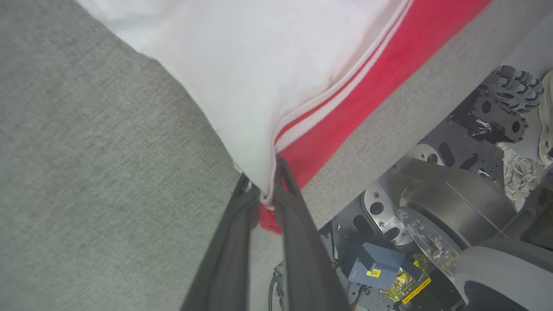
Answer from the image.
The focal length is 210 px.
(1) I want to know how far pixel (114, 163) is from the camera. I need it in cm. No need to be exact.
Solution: 11 centimetres
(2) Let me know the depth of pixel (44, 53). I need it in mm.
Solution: 90 millimetres
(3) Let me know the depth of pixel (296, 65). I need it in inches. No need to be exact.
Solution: 4 inches
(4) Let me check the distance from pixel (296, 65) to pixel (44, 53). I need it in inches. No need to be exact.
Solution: 5 inches
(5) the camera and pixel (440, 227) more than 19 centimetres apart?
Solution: Yep
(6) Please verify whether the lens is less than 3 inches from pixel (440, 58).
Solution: Nope
